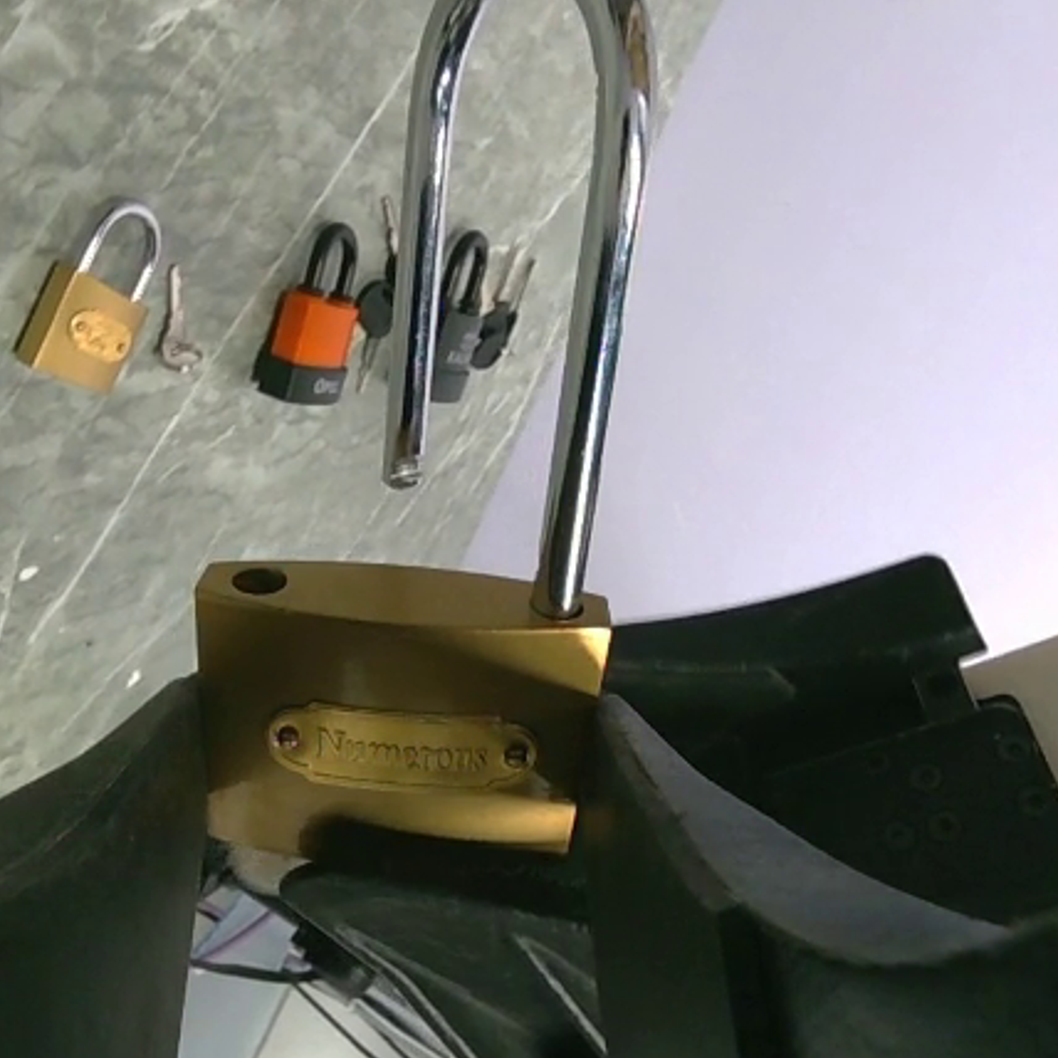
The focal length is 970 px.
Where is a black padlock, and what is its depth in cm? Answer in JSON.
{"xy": [468, 255], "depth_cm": 49.9}
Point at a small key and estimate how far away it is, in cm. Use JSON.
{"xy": [503, 317], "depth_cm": 59.3}
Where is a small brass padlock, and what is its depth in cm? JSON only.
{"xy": [80, 337], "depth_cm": 28.2}
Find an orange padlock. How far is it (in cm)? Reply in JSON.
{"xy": [305, 359], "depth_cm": 38.6}
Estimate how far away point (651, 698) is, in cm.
17.3
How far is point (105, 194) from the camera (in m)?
0.28
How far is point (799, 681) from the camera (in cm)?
17.3
